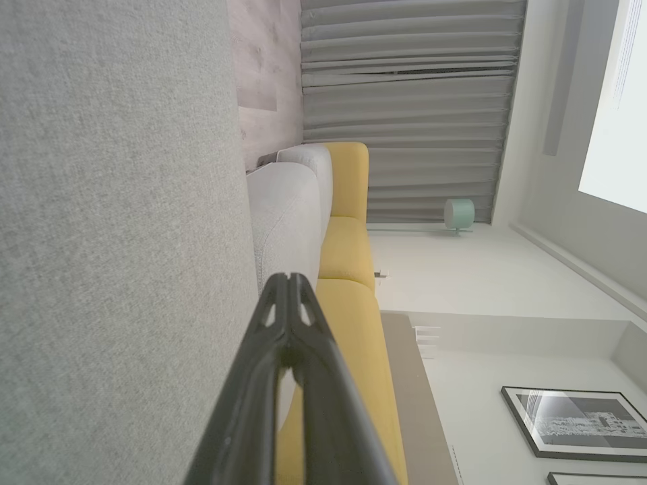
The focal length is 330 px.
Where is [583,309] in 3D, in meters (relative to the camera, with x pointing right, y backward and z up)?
(1.577, -2.120, -0.410)

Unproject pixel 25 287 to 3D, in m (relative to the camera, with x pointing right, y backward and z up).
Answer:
(-0.102, -0.099, -0.015)

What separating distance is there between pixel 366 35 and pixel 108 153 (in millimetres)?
3668

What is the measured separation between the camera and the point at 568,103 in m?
3.018

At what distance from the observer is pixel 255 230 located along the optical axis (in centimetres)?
64.8

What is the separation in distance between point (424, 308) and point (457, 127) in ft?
7.236

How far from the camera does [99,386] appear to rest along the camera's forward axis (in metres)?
0.130

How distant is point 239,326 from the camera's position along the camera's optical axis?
311 millimetres

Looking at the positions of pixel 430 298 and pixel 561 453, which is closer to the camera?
pixel 561 453

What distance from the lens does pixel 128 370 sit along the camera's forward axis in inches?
5.87

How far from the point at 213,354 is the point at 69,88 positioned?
19.8 centimetres

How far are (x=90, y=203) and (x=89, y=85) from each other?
5.0 cm

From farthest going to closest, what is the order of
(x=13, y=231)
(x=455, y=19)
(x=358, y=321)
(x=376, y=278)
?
(x=455, y=19)
(x=376, y=278)
(x=358, y=321)
(x=13, y=231)

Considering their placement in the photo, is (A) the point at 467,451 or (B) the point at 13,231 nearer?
(B) the point at 13,231

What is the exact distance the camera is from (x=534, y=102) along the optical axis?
3.319 metres

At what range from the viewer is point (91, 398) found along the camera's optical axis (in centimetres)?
12.7

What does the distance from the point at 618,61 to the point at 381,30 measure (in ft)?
6.048

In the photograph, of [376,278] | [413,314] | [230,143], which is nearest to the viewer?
[230,143]

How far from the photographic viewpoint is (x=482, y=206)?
12.317 ft

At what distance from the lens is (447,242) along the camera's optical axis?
3.241 metres

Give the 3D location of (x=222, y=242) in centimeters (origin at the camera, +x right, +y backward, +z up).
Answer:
(-8.5, -26.9, 0.0)

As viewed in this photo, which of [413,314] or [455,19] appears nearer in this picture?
[413,314]

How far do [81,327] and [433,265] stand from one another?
9.074ft
